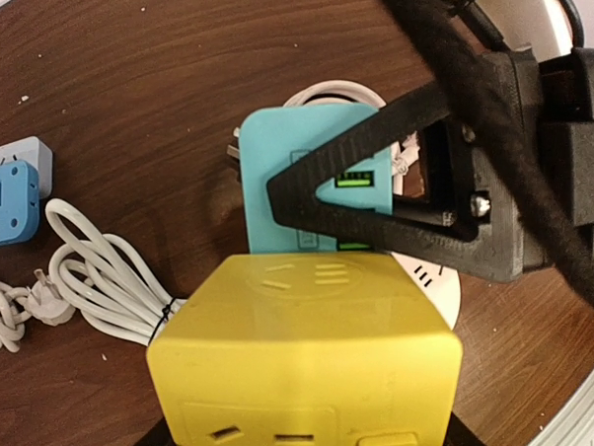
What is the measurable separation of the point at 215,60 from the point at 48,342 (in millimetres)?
263

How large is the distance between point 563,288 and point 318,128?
1.129 ft

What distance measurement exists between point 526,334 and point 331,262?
28.2 centimetres

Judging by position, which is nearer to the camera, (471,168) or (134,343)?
(471,168)

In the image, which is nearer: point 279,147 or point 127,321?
point 279,147

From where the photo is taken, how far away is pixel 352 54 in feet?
0.902

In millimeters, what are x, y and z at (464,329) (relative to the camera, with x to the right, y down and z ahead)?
(141, 89, 247)

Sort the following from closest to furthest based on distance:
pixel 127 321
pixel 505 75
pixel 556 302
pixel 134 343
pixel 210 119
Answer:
1. pixel 505 75
2. pixel 127 321
3. pixel 134 343
4. pixel 210 119
5. pixel 556 302

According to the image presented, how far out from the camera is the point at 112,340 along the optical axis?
0.204m

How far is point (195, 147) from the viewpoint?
238mm

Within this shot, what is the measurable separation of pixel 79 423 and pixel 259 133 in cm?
25.3

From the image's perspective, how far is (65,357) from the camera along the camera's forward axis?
19.4 centimetres

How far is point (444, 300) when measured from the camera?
217 mm

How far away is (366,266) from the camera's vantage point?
0.094 meters

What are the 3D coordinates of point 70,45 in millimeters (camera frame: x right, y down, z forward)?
(-215, -168, 234)

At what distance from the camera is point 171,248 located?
223 mm

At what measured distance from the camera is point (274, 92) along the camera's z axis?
0.839 ft
